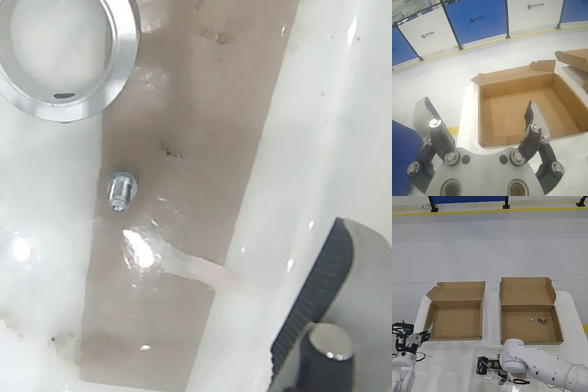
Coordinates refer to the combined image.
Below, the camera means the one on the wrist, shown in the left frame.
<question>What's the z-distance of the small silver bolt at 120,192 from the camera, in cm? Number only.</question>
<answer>14.9</answer>
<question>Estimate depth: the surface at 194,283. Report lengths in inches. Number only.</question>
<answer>7.3</answer>
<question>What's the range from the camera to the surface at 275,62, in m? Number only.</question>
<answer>0.141</answer>
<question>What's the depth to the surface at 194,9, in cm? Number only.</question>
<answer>12.9</answer>
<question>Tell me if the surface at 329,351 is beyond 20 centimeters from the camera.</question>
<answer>No</answer>
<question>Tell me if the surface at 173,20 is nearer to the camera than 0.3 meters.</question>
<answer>Yes</answer>
